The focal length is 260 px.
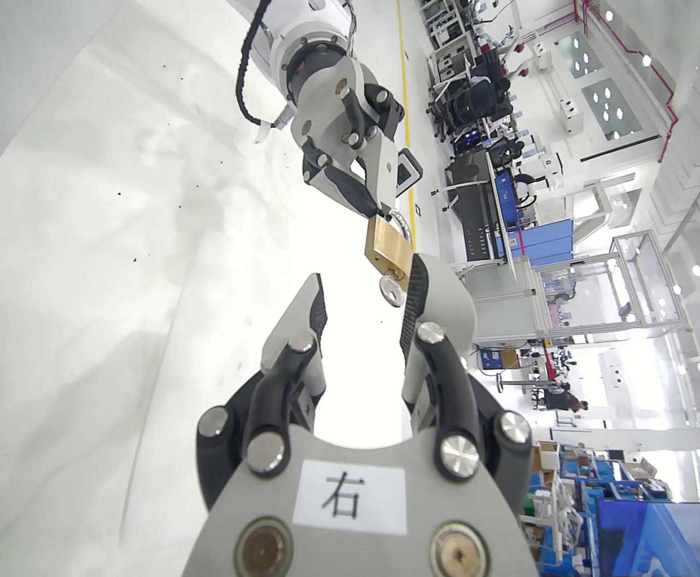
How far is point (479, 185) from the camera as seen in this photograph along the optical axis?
2823mm

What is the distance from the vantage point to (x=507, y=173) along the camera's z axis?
2614 millimetres

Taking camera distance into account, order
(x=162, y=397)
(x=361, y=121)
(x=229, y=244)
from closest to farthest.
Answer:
(x=361, y=121), (x=162, y=397), (x=229, y=244)

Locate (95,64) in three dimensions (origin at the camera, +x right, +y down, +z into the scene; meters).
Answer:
(-0.267, -0.218, 0.238)

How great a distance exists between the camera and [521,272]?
2552 mm

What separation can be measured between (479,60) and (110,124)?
4.917 metres

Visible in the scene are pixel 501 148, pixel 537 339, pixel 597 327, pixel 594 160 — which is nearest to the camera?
pixel 597 327

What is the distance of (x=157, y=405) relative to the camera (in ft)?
0.725

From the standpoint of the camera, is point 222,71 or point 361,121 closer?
point 361,121

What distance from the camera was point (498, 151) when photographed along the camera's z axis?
3.315 m

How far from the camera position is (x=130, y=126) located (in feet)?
0.839

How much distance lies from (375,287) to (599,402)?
6559mm

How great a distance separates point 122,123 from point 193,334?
0.761 ft

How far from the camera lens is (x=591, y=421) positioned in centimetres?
446.3

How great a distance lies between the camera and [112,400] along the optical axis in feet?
0.653

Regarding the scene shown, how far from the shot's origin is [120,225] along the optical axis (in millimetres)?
233

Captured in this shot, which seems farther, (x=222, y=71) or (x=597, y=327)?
(x=597, y=327)

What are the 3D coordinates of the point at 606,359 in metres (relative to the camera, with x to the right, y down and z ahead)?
(4.811, 1.633, 4.523)

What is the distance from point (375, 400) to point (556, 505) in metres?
2.504

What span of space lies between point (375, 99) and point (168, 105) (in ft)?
0.875

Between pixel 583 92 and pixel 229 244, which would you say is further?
pixel 583 92

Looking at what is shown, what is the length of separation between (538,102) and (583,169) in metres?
1.977

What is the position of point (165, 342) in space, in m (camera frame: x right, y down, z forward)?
(-0.175, 0.066, 0.239)
